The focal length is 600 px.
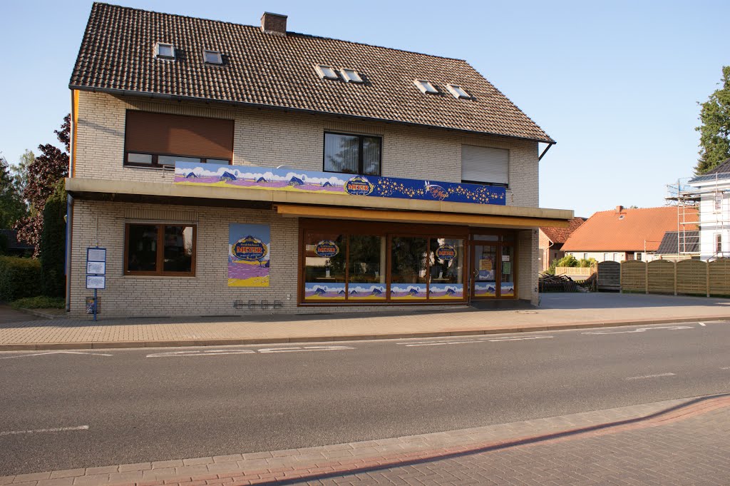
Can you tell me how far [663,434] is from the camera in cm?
596

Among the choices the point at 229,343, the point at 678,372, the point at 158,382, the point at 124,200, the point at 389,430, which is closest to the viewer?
the point at 389,430

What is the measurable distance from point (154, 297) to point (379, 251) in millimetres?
6607

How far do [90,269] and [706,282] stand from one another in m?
27.3

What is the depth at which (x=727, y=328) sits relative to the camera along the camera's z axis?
52.0 feet

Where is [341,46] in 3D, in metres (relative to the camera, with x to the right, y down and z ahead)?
(-0.91, -7.46, 22.67)

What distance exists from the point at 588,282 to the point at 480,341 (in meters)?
26.0

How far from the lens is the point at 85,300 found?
1522 cm

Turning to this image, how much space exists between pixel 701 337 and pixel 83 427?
13260 mm

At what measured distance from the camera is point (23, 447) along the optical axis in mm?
5293

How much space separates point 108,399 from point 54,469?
2373 mm

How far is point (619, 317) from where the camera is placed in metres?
17.7

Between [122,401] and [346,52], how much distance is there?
17.9 meters

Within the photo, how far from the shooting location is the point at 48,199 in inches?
742

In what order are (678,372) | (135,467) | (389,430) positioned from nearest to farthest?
(135,467) → (389,430) → (678,372)

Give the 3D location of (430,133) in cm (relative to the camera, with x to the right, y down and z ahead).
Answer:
(208, -348, 1902)

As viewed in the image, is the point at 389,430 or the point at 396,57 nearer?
the point at 389,430

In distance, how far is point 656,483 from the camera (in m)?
4.62

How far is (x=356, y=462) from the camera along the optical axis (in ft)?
16.4

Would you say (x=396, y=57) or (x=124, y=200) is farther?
(x=396, y=57)

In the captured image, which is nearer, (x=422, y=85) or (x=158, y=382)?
(x=158, y=382)

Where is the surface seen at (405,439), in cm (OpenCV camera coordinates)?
(39, 190, 575)

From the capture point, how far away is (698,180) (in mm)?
39219
